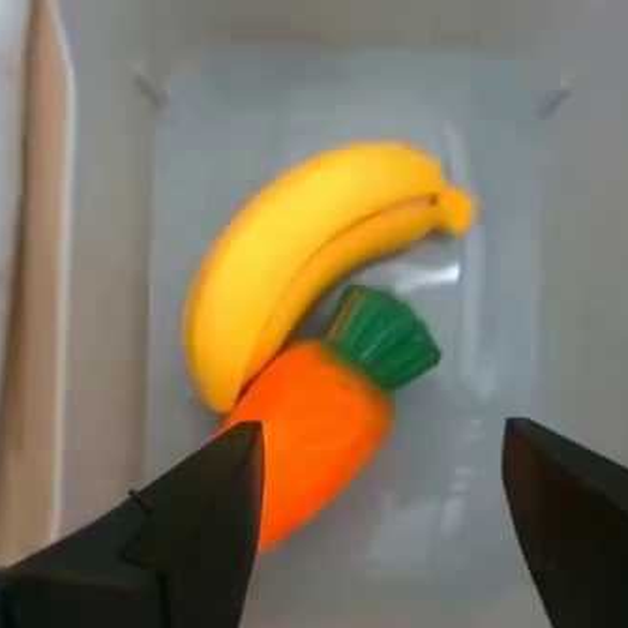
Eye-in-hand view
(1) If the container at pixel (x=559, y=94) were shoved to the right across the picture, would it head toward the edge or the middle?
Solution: the edge
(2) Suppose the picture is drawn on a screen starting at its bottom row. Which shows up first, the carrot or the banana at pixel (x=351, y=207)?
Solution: the carrot
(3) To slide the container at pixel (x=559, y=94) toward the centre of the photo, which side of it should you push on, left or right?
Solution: right
